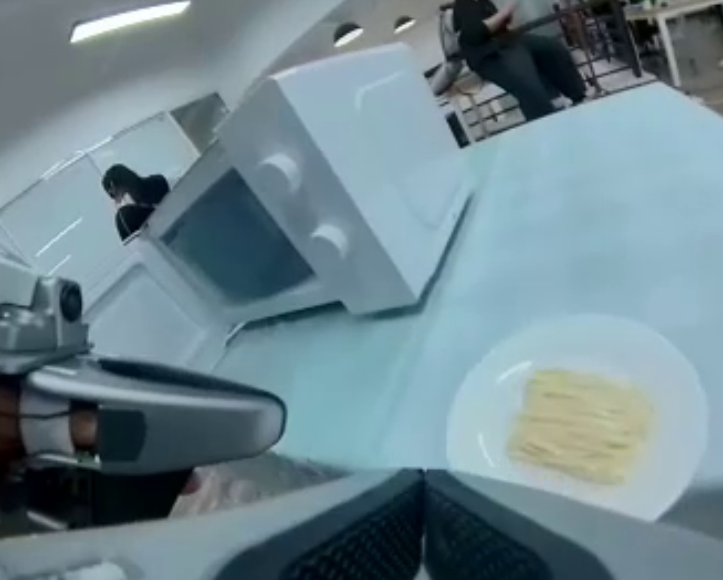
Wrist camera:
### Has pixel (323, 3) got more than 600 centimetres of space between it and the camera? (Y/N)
N.

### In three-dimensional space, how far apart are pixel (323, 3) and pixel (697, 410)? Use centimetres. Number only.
437.1

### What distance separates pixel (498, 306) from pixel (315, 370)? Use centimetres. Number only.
21.3

